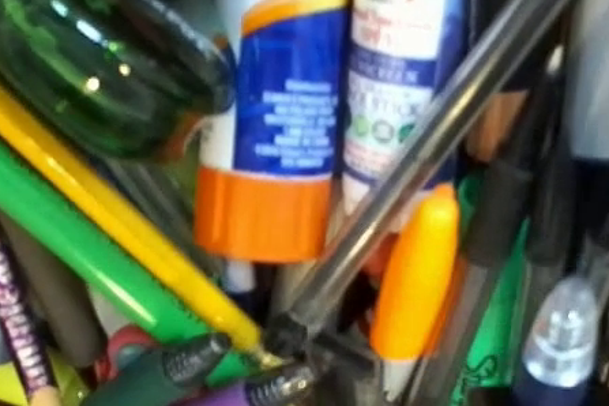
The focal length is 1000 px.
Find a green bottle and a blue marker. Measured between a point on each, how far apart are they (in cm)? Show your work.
Green bottle: at (82, 11), depth ≈ 14.8 cm
Blue marker: at (549, 388), depth ≈ 15.6 cm
Difference in the image plane ≈ 9.0 cm
Depth difference = 15.6 - 14.8 = 0.8 cm
Distance = sqrt(difference in the image plane^2 + depth difference^2) = sqrt(9.0^2 + 0.8^2) = 9.0 cm
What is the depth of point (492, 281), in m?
0.204
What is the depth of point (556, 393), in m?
0.156
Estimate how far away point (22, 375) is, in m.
0.212
